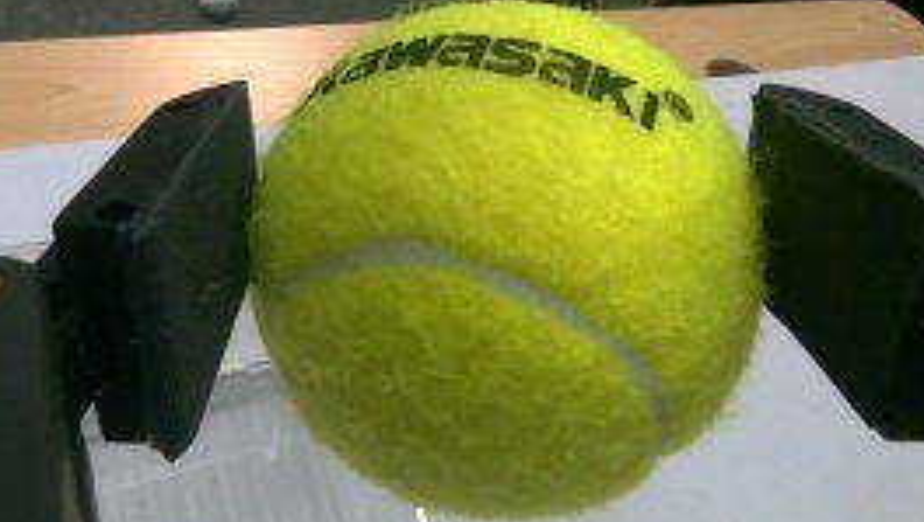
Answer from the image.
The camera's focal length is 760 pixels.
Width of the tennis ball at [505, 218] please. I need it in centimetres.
Looks like 5.4 cm.

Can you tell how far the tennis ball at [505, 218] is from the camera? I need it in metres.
0.066 m.

